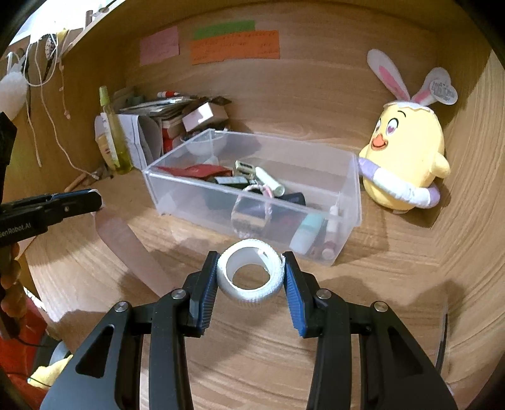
To help a person at the camera spot the white textured tape roll, should I tell them it's right or left of the green bottle seen at [121, 160]? right
To move the white textured tape roll onto the spot of the green bottle seen at [121, 160] by the shortest path, which way does it go in the image, left or right? left
If you crop this photo a little at a time from the top edge, which of the green bottle seen at [121, 160] or the white textured tape roll gets cut off first? the green bottle
